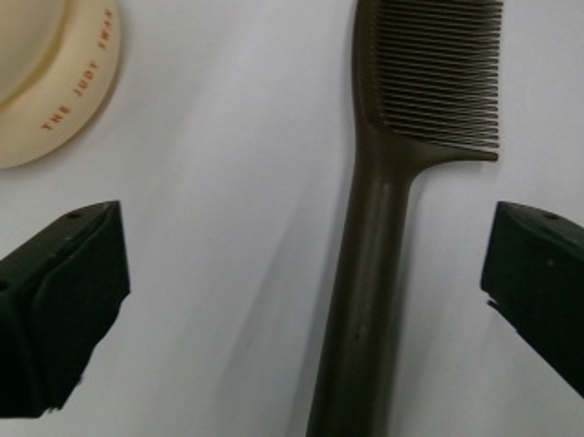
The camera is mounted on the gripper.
**Question:** For the log: distance between the surface at [11, 191] and the surface at [284, 185]? No need to be exact.
**Answer:** 11 centimeters.

**Question:** How far into the scene is the surface at [253, 304], counting from the camera? No need to be exact.
**Answer:** 14 centimeters.

**Question:** The surface at [22, 328] nearer to the lens than the surface at [284, 185]?
**Answer:** Yep.

